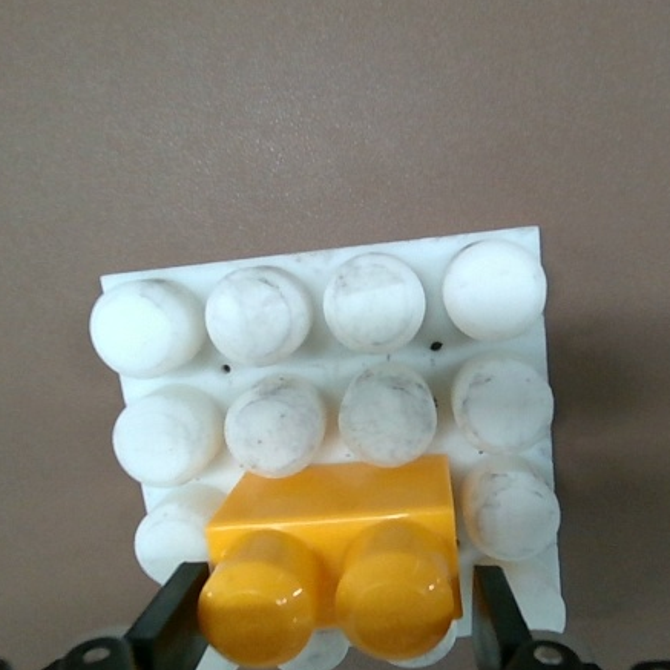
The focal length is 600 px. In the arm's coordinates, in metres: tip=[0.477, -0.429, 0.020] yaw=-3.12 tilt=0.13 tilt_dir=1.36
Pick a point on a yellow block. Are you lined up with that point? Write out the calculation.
Yellow block: pixel (345, 546)
Going straight down, the gripper lands at: (341, 590)
Offset right in the picture ≈ 0.003 m
Offset up in the picture ≈ 0.021 m
Picture right, in the arm's axes = (cos(yaw), sin(yaw)) = (cos(-3.12), sin(-3.12)) = (-1.000, -0.022)
Picture up, in the arm's axes = (-sin(yaw), cos(yaw)) = (0.022, -1.000)
Move = offset right × picture right + offset up × picture up = 0.003 × (-1.000, -0.022) + 0.021 × (0.022, -1.000) = (-0.003, -0.021) m
Target = tip + move = (0.477, -0.429) + (-0.003, -0.021) = (0.474, -0.450) m
Distance to move = √((-0.003)² + (-0.021)²) = 0.021 m
Lined up (within 0.02 m)? 0.021 ≥ 0.02, so no
